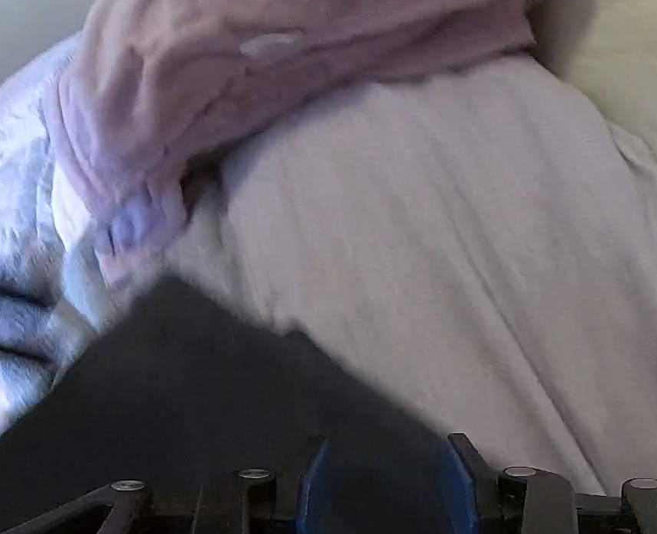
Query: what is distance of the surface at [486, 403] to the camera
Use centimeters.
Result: About 28.6 centimeters
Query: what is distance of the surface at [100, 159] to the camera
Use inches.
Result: About 17.2 inches
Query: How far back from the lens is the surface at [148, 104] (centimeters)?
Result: About 41.7 centimeters
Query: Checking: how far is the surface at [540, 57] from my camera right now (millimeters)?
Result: About 386 millimeters
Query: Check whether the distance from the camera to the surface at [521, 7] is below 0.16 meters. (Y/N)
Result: N
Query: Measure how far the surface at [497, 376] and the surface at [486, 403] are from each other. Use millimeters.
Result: About 16 millimeters
